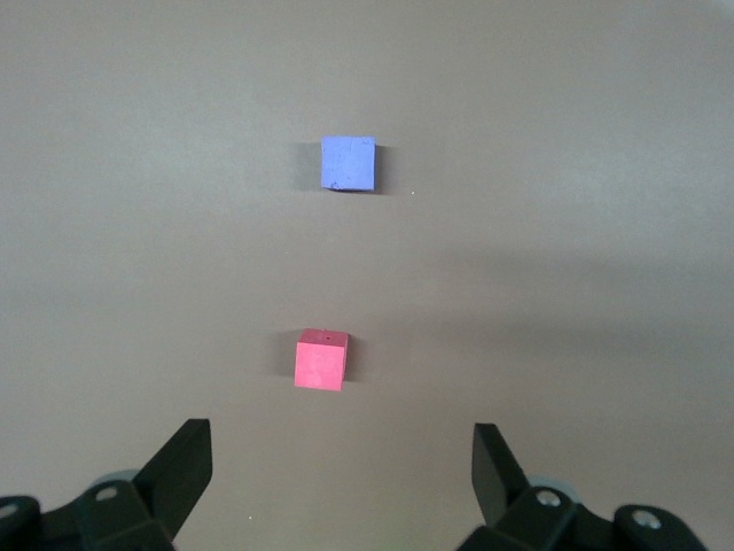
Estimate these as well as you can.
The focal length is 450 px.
Camera distance of the point at [252, 466], in m?
Answer: ~0.647 m.
Camera distance of the point at [223, 95], in m?
Answer: ~0.555 m.
Camera distance of the point at [654, 383], in m?
Answer: ~0.611 m.
Camera distance of the point at [643, 529], in m?
Answer: ~0.093 m.
Camera distance of the point at [103, 206], in m?
Answer: ~0.583 m.
